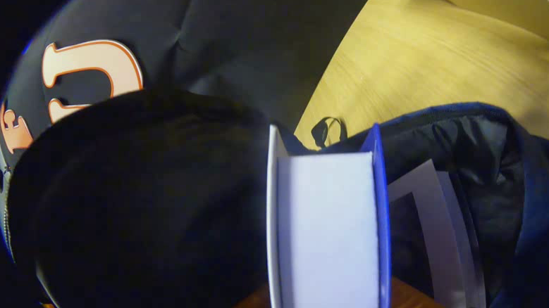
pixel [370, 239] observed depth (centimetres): 7
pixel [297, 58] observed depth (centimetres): 45
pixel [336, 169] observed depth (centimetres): 8
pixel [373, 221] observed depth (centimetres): 7
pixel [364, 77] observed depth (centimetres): 34
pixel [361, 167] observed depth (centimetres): 8
